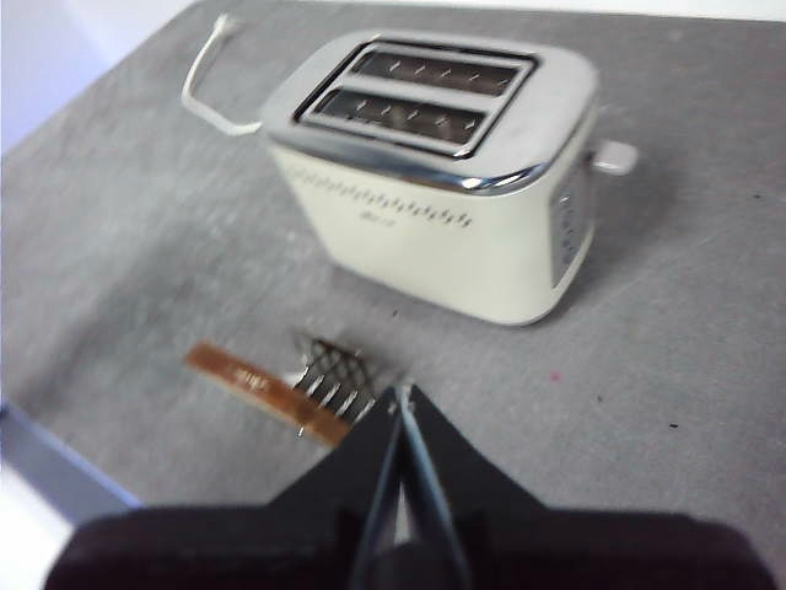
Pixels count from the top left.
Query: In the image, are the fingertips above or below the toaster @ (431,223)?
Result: below
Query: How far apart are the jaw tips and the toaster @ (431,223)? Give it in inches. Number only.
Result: 11.2
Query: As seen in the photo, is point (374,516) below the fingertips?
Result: yes
